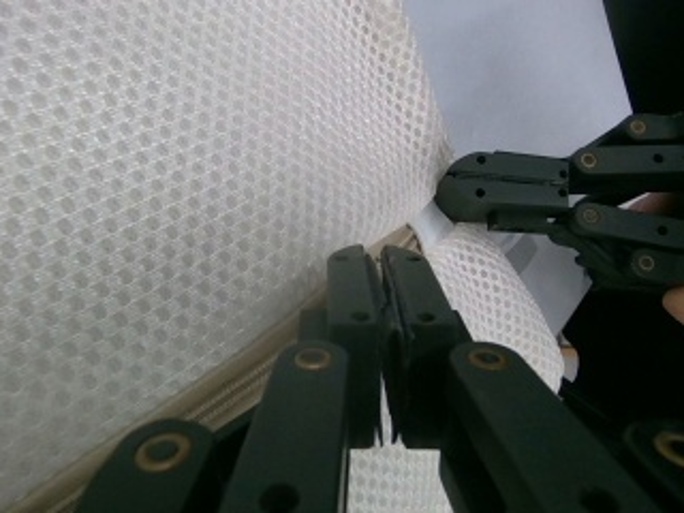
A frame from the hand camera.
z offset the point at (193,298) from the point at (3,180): 21 millimeters
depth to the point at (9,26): 88 millimeters
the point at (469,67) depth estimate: 206 millimeters
